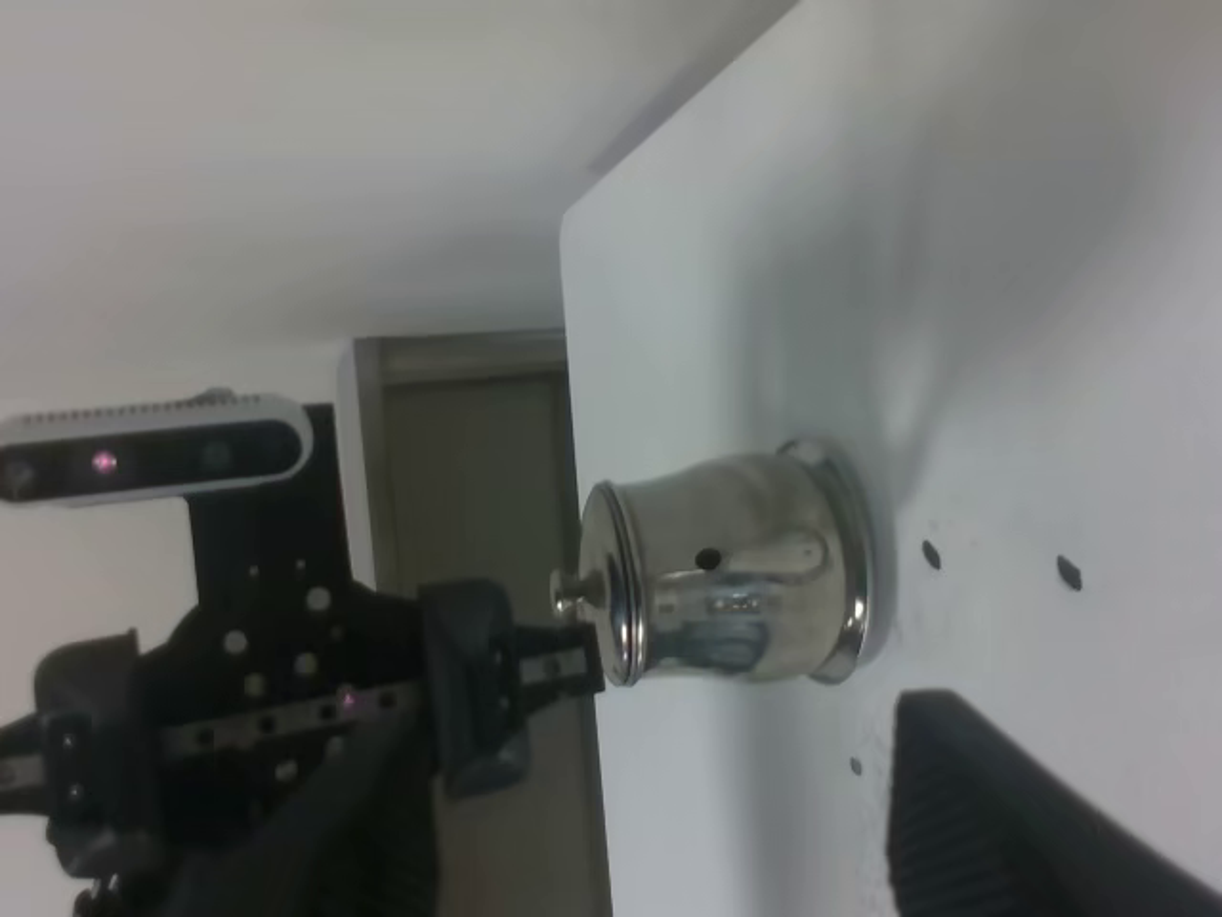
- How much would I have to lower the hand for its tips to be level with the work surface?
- roughly 17.3 cm
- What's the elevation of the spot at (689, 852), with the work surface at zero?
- roughly 0.0 cm
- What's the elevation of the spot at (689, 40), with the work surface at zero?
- roughly 2.3 cm
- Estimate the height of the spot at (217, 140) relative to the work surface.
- roughly 24.8 cm
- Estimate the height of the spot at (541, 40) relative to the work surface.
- roughly 9.4 cm
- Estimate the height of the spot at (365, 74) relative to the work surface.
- roughly 17.3 cm
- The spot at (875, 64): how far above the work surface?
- roughly 0.0 cm
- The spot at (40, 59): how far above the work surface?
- roughly 31.8 cm
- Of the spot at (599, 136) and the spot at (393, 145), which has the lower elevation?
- the spot at (599, 136)
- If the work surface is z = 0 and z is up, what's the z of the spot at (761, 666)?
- roughly 4.7 cm
